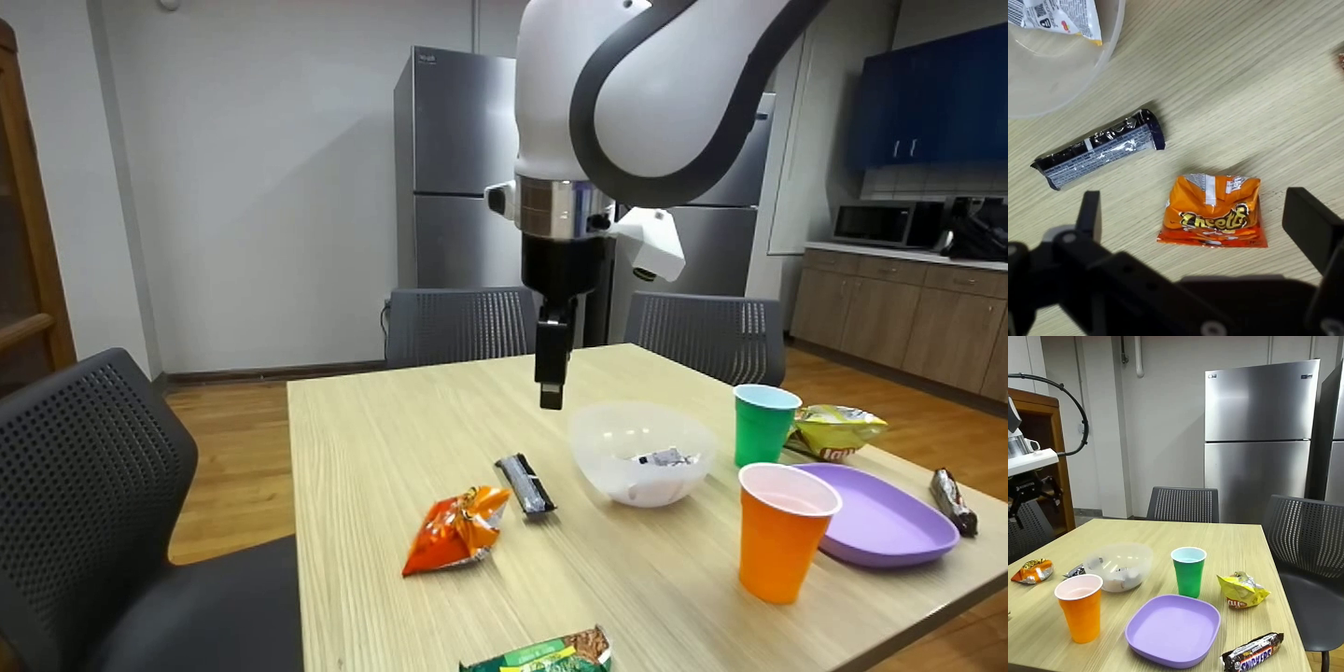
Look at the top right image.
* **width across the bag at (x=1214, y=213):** 9.3 centimeters
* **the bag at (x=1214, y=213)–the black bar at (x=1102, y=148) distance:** 13.3 centimeters
